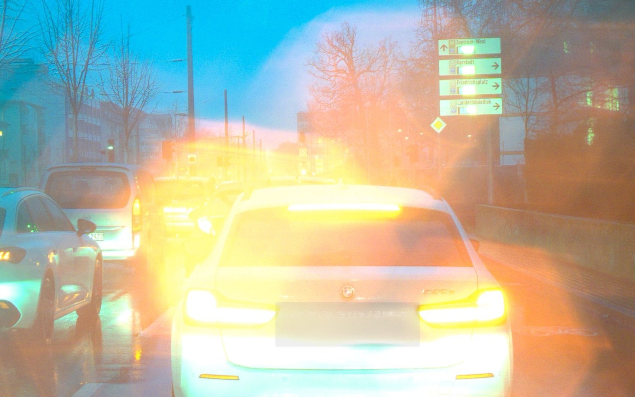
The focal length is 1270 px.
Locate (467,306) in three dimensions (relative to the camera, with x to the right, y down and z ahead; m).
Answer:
(0.72, 0.52, 6.14)

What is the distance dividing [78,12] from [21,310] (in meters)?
24.6

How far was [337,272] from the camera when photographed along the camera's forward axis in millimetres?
6169

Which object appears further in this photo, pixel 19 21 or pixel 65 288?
pixel 19 21

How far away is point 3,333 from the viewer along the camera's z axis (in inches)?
421

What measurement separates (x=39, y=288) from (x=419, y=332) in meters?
5.53

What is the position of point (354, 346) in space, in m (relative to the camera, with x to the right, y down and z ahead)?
(0.18, 0.71, 6.11)

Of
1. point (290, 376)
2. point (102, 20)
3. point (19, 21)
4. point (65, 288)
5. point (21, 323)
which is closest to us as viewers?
point (290, 376)

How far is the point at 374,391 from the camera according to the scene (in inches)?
238

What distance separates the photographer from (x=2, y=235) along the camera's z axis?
10603 millimetres

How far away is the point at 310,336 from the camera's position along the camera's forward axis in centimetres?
611

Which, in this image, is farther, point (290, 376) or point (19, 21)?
point (19, 21)

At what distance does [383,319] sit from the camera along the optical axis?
20.2 feet

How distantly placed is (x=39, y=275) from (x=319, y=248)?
5.26 metres

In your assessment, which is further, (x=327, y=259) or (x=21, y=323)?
(x=21, y=323)

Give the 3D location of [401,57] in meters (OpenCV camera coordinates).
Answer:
(2.38, -3.97, 35.93)

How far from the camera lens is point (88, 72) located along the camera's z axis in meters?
34.3

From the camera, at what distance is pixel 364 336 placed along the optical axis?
6144mm

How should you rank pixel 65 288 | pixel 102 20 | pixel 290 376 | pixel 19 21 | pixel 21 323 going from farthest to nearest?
pixel 102 20
pixel 19 21
pixel 65 288
pixel 21 323
pixel 290 376

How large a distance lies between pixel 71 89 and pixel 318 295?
2908 cm

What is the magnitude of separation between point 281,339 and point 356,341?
363mm

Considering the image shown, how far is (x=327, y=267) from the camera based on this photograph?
6.16 meters

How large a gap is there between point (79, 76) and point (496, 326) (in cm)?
2920
